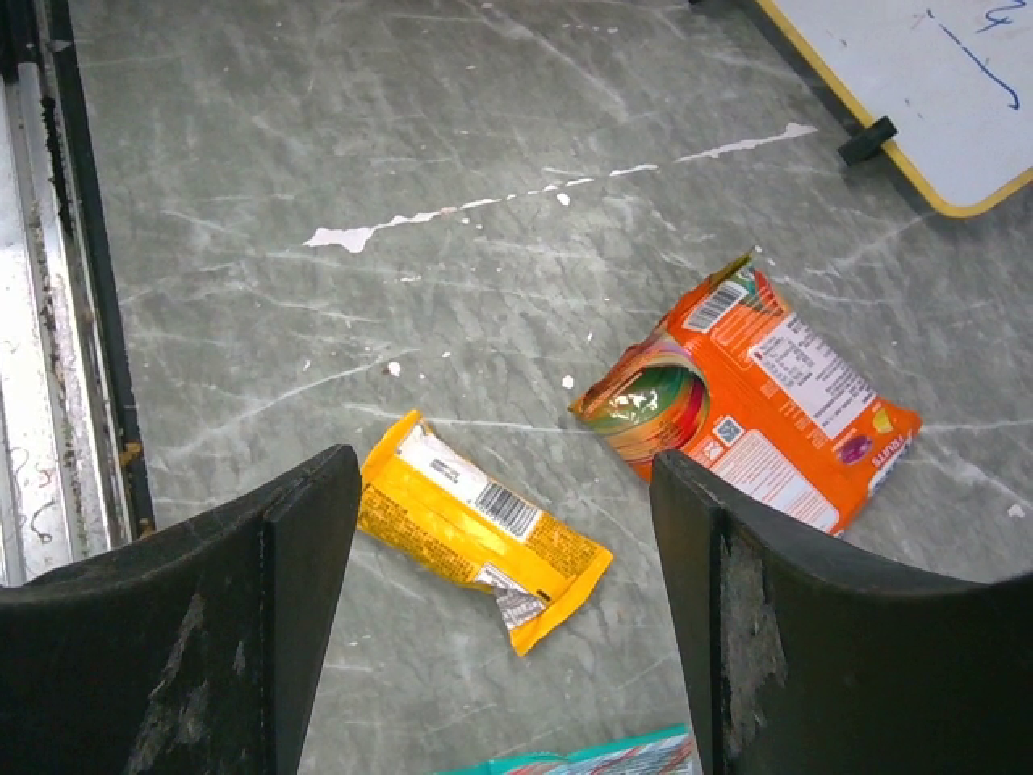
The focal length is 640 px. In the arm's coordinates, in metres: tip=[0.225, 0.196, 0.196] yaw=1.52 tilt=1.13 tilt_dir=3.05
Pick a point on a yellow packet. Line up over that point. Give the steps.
Yellow packet: at (431, 504)
Where the gripper would land: (492, 501)
Offset right in the picture ~ -0.029 m
Offset up in the picture ~ -0.002 m
Picture right, in the arm's axes = (cos(yaw), sin(yaw)) = (cos(1.52), sin(1.52)) = (0.051, 0.999)
Picture up, in the arm's axes = (-sin(yaw), cos(yaw)) = (-0.999, 0.051)
Move = offset right * picture right + offset up * picture up = -0.029 * (0.051, 0.999) + (-0.002) * (-0.999, 0.051) = (0.001, -0.029) m
New position = tip + move = (0.225, 0.196) + (0.001, -0.029) = (0.226, 0.167) m
Distance to move = sqrt(0.001**2 + (-0.029)**2) = 0.029 m
Lined up to begin with (within 0.02 m)? 0.029 >= 0.02, so no
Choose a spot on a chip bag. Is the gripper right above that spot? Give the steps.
Chip bag: at (733, 386)
Where the gripper would land: (492, 501)
Offset right in the picture ~ 0.121 m
Offset up in the picture ~ 0.057 m
Picture right, in the arm's axes = (cos(yaw), sin(yaw)) = (cos(1.52), sin(1.52)) = (0.051, 0.999)
Picture up, in the arm's axes = (-sin(yaw), cos(yaw)) = (-0.999, 0.051)
Move = offset right * picture right + offset up * picture up = 0.121 * (0.051, 0.999) + 0.057 * (-0.999, 0.051) = (-0.051, 0.124) m
New position = tip + move = (0.225, 0.196) + (-0.051, 0.124) = (0.174, 0.320) m
Distance to move = sqrt((-0.051)**2 + 0.124**2) = 0.134 m
Lined up (within 0.02 m)? 0.134 >= 0.02, so no
